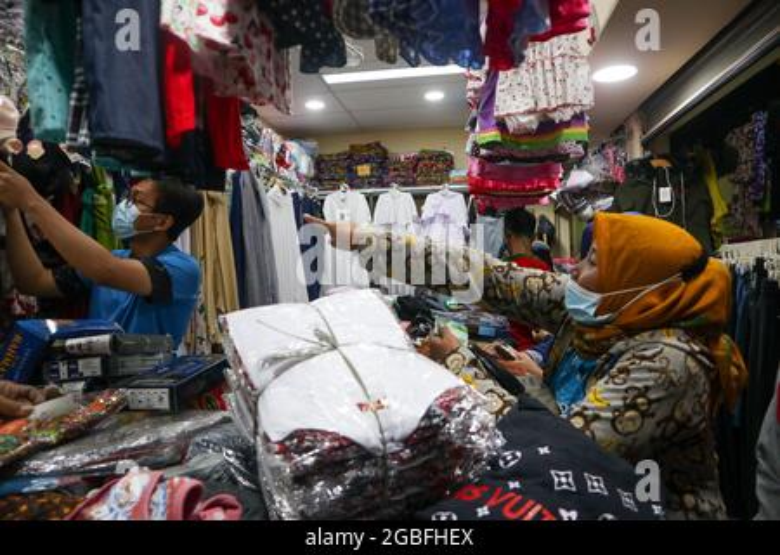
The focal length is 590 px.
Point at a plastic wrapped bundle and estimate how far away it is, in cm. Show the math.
Pixel: (351, 410)
Endpoints: (222, 323), (465, 479)
Size in pixels = sqrt((465 - 222)^2 + (479 - 323)^2) = 289 px
True size ≈ 34.1 cm
Distance from the camera = focal length * true size / size in pixels = 590 * 34.1 / 289 = 69.6 cm
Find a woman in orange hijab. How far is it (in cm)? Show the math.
Pixel: (617, 342)
Endpoints: (309, 221), (711, 411)
Size in pixels = sqrt((711 - 309)^2 + (411 - 221)^2) = 445 px
True size ≈ 79.9 cm
Distance from the camera = focal length * true size / size in pixels = 590 * 79.9 / 445 = 105.9 cm
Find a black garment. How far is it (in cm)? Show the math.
Pixel: (548, 477)
Endpoints: (420, 512), (659, 477)
Size in pixels = sqrt((659 - 420)^2 + (512 - 477)^2) = 242 px
True size ≈ 28.8 cm
Distance from the camera = focal length * true size / size in pixels = 590 * 28.8 / 242 = 70.2 cm
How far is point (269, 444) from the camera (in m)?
0.670
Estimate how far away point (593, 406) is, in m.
0.951
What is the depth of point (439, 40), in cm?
103.1
